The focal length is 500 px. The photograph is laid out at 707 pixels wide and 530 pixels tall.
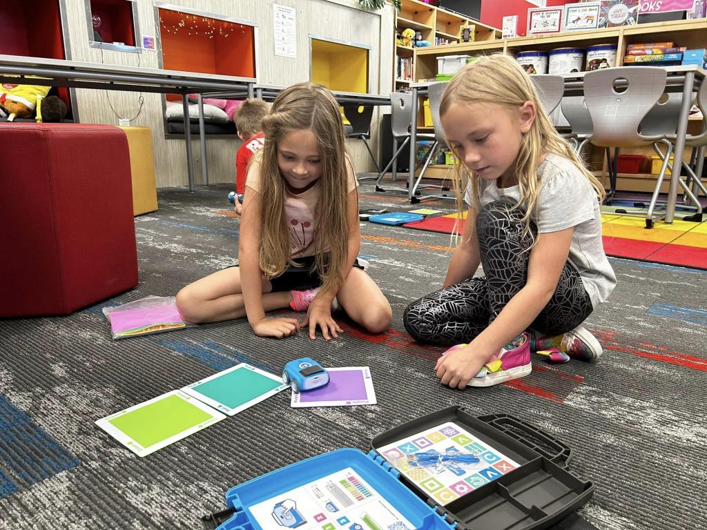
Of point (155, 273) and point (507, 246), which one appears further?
point (155, 273)

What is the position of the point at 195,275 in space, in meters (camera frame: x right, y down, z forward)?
(-0.51, 0.03, 1.64)

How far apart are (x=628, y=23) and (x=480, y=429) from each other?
12.6ft

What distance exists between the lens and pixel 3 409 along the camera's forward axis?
0.84 m

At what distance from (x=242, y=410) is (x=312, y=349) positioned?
27cm

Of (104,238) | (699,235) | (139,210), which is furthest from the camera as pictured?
(139,210)

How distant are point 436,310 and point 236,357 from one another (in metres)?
0.45

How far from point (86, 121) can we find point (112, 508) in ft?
10.4

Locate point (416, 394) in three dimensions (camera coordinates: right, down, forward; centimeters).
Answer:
(11, 24, 91)

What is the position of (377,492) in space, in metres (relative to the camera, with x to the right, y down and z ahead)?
(0.03, 0.28, 0.61)

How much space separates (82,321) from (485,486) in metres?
1.05

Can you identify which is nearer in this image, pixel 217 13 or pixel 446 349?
pixel 446 349

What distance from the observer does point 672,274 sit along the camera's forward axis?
173cm

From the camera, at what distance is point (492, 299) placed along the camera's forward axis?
39.2 inches

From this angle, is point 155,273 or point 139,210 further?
point 139,210

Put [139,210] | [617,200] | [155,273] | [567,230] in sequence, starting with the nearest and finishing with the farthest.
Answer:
[567,230]
[155,273]
[139,210]
[617,200]

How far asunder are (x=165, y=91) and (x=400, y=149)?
182cm

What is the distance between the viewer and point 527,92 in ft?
2.94

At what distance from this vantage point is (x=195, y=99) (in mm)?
4070

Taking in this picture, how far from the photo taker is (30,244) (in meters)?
1.20

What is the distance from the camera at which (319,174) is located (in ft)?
3.66

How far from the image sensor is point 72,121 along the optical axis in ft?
10.3

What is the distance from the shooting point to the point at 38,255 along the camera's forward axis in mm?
1215
